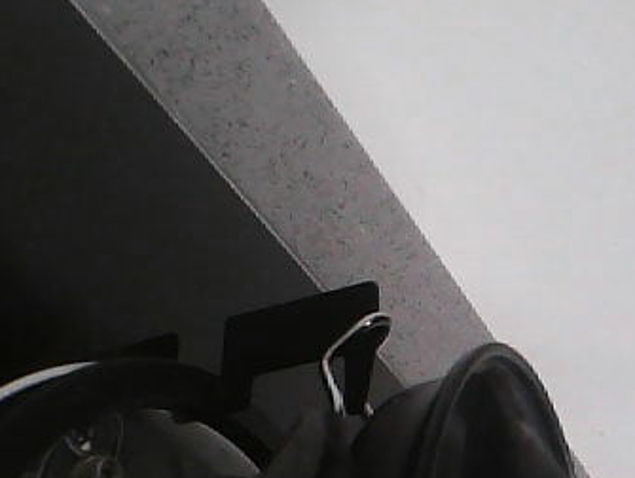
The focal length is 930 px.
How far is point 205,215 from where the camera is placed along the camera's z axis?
1.018ft

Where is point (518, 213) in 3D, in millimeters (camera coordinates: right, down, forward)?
(99, -13, 453)

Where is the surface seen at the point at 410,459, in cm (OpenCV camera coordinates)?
(1.3, 3.2, 13.3)

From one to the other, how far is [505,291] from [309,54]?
0.178 metres

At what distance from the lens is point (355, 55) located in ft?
1.310

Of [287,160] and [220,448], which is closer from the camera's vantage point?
[220,448]

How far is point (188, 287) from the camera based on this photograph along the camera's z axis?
0.965ft

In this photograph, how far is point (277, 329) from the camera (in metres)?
0.263

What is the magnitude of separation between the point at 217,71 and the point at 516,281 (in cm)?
22.0

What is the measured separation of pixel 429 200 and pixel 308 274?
12.0cm

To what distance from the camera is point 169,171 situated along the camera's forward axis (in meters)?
0.300

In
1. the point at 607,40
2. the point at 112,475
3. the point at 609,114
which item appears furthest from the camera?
the point at 609,114

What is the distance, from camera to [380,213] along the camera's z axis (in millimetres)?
435

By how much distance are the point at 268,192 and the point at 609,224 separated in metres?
0.188

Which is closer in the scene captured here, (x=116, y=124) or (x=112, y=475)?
(x=112, y=475)

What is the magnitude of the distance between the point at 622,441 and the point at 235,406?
1.338ft

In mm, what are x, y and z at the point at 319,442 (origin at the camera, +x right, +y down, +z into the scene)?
(0, 24, 110)

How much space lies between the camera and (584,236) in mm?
456

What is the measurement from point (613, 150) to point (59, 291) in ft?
0.867

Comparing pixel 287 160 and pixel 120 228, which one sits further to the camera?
pixel 287 160

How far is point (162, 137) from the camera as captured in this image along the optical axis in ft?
0.989

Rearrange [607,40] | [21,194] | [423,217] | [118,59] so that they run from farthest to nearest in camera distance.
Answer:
[423,217] > [607,40] > [118,59] > [21,194]

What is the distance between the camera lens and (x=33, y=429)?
0.676 ft
